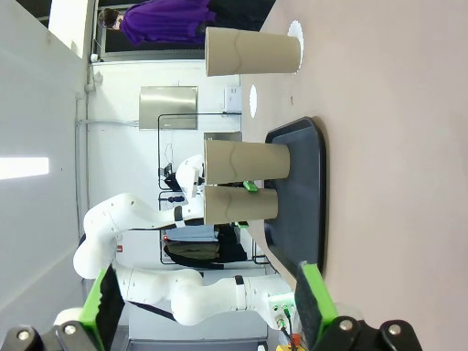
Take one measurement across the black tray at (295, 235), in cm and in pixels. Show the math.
Real size ≈ 26.0 cm
Edge pixels: (295, 122), (295, 274)
Size in the image = 274 − 122 = 152 px
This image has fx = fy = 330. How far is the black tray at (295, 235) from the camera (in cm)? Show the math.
Depth = focal length × real size ÷ size in the image = 330 × 26.0 ÷ 152 = 56.4 cm
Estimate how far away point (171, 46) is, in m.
4.205
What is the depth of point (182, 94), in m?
4.234
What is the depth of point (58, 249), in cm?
346.0
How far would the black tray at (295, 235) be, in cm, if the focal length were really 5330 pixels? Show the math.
Depth = focal length × real size ÷ size in the image = 5330 × 26.0 ÷ 152 = 911.7 cm
